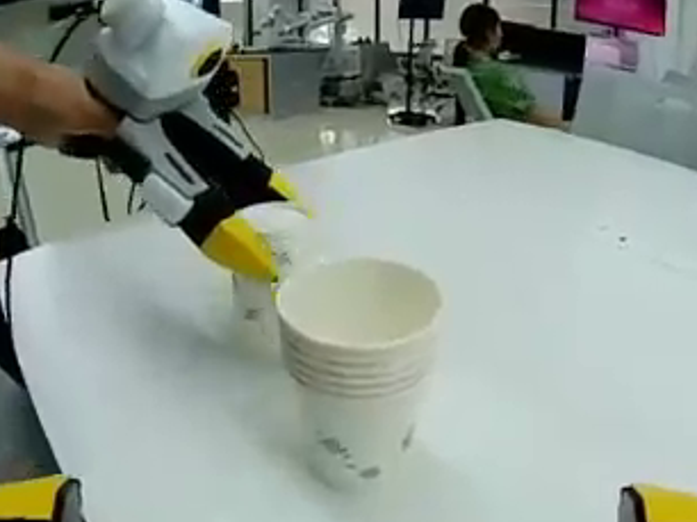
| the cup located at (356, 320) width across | 2.4 in |
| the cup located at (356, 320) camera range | 8.6 in |
